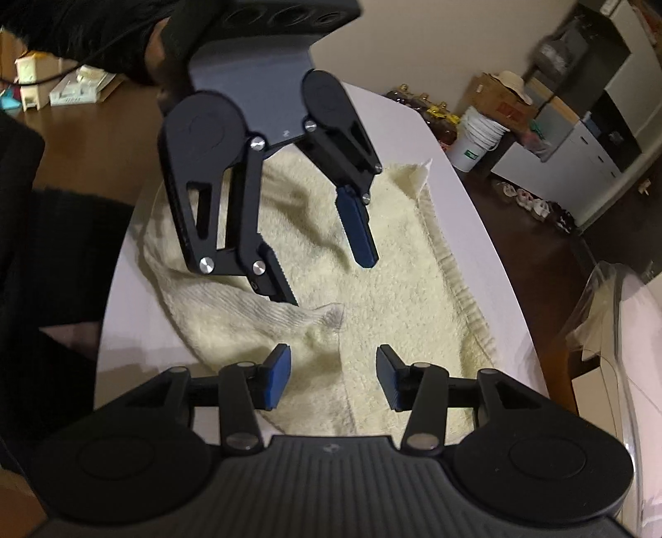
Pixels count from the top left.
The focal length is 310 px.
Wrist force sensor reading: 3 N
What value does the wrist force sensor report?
3 N
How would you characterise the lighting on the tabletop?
Bright, with some soft shadows
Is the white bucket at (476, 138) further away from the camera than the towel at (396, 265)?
Yep
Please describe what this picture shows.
Two black grippers are positioned at a cream-coloured towel on a white table, with a room containing a bucket, boxes, shoes and cabinets in the background.
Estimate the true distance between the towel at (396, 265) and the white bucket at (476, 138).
~188.8 cm
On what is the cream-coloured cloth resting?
A white table
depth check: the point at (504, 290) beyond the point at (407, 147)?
Nope
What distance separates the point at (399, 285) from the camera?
~24.7 cm
